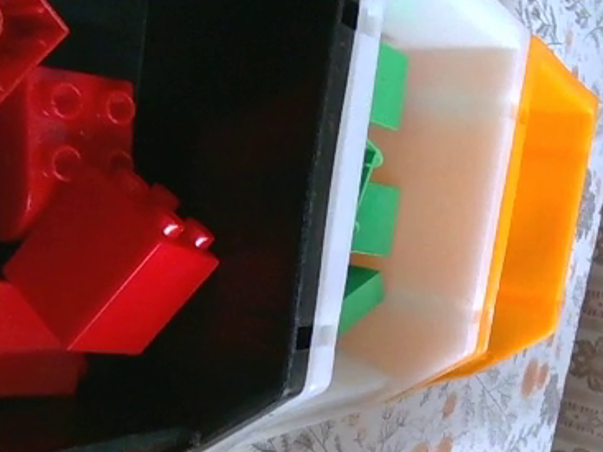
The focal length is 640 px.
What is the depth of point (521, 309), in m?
0.381
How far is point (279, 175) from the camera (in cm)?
17.9
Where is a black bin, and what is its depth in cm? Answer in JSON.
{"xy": [223, 10], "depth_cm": 18.4}
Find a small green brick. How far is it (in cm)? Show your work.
Pixel: (391, 76)
Endpoints: (384, 126), (395, 50)
Size in pixels = sqrt((395 - 384)**2 + (126 - 50)**2) = 77 px
True size ~ 3.2 cm
Depth = focal length * true size / size in pixels = 640 * 3.2 / 77 = 26.6 cm
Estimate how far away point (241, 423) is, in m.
0.194
